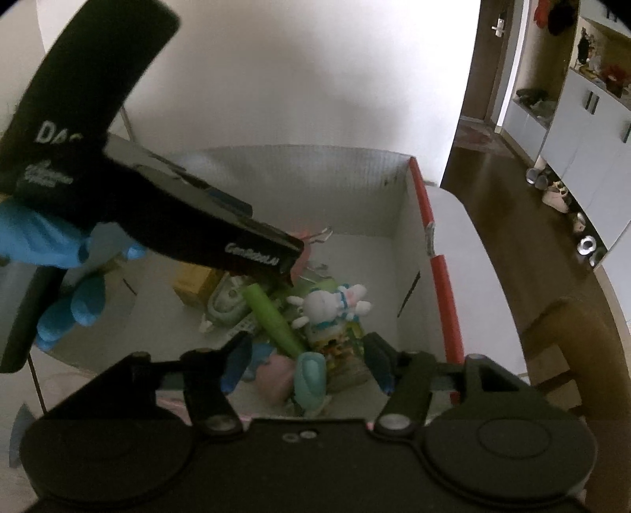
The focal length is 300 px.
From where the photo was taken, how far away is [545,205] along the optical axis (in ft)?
4.849

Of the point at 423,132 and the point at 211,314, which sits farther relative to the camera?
the point at 423,132

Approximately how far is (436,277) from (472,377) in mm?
88

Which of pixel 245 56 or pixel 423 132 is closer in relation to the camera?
pixel 245 56

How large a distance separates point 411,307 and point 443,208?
196 mm

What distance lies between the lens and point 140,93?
2.619 feet

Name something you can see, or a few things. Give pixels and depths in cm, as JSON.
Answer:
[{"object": "green tube", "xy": [273, 320], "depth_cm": 21.9}, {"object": "yellow block", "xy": [194, 279], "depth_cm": 24.2}]

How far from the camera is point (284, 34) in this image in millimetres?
678

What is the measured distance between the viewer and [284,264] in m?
0.133

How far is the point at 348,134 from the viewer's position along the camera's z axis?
96.4 cm

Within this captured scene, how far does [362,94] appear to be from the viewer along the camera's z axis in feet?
2.741

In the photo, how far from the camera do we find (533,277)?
1149mm

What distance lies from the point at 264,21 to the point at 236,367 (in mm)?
948

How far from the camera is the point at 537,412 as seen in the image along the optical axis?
0.053m

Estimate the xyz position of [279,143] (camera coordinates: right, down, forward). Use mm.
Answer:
(-106, -460, 1002)

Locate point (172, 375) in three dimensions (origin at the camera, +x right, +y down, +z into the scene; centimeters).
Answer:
(-4.7, 3.6, 8.8)

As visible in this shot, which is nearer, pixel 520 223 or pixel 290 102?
pixel 290 102

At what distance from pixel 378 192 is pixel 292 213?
8.9 centimetres
